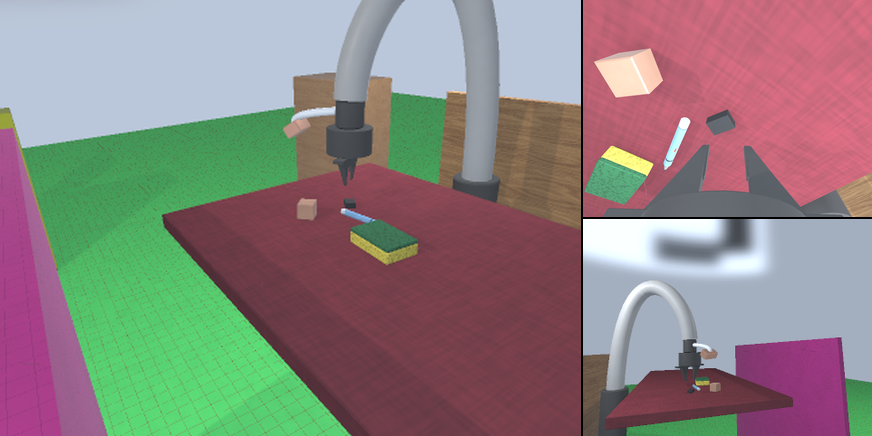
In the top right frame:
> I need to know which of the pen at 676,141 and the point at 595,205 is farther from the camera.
the point at 595,205
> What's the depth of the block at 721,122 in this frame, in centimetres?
15.6 centimetres
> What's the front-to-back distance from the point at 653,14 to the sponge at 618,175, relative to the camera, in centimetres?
7.5 centimetres
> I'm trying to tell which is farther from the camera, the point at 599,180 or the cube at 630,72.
the point at 599,180
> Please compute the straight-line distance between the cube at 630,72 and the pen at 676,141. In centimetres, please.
9.3 centimetres
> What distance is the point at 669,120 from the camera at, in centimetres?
17.1 centimetres
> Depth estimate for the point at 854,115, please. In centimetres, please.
15.9 centimetres
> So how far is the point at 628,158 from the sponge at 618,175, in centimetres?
2.2 centimetres
